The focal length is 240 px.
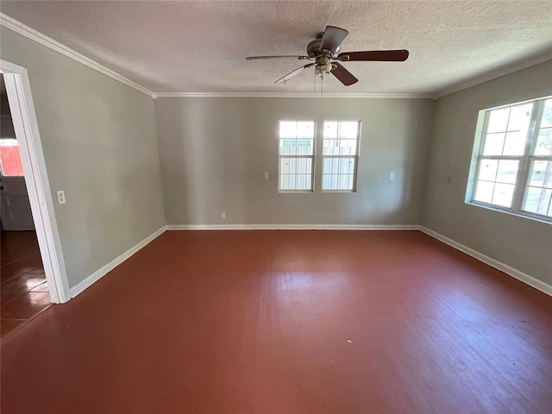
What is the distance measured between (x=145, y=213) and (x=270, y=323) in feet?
10.0

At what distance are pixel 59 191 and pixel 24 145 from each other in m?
0.49

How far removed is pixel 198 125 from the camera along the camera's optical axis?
452cm

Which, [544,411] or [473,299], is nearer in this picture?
[544,411]

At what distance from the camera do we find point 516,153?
10.1 feet

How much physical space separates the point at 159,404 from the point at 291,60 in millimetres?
3314

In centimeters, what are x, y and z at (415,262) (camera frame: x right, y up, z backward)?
(202, -81, -344)

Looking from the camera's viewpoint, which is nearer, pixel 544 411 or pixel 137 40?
pixel 544 411

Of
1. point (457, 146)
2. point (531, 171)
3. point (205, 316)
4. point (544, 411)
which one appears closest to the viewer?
point (544, 411)

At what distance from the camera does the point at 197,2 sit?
5.49 feet

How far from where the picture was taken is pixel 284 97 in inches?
175

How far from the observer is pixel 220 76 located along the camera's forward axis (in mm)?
3352

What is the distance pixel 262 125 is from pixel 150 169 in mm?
2211

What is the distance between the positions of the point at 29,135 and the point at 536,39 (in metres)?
4.73

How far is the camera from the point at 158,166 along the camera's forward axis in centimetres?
457

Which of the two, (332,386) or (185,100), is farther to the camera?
(185,100)

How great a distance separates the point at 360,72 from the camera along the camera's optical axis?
126 inches

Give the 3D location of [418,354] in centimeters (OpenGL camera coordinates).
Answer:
(110, -114, -183)

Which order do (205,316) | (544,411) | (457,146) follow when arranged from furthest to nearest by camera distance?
(457,146)
(205,316)
(544,411)

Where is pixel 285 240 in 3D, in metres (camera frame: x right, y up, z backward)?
(0.18, -0.61, -4.32)

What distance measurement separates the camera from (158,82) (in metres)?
3.65

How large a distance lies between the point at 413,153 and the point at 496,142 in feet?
4.48

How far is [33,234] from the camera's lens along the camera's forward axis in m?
4.43
